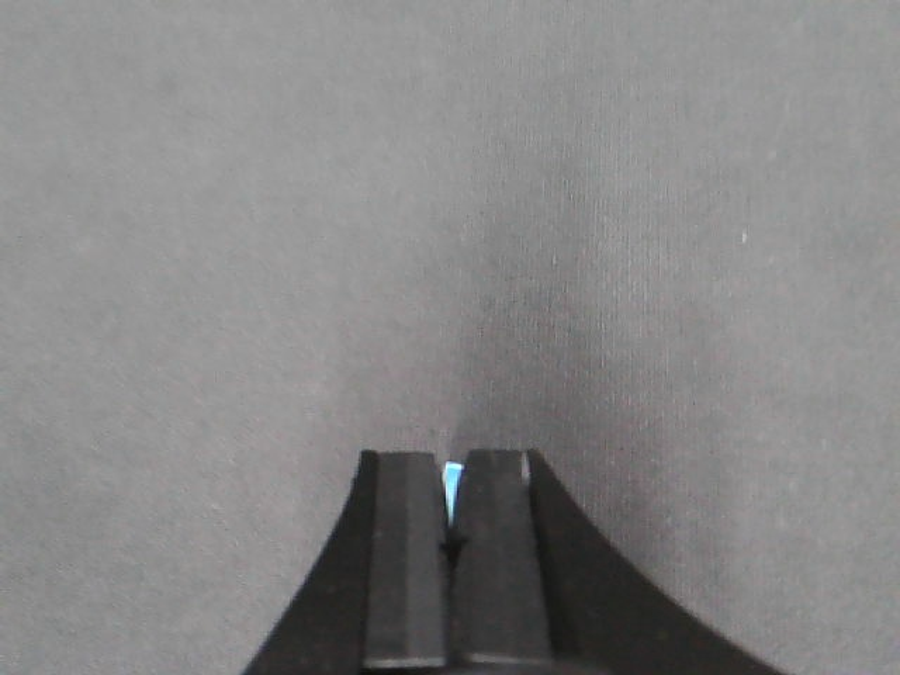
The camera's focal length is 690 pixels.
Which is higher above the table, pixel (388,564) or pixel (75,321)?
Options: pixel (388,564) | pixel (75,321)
pixel (388,564)
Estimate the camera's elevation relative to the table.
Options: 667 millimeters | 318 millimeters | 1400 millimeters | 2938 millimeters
318 millimeters
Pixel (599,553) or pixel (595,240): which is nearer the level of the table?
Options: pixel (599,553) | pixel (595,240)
pixel (595,240)
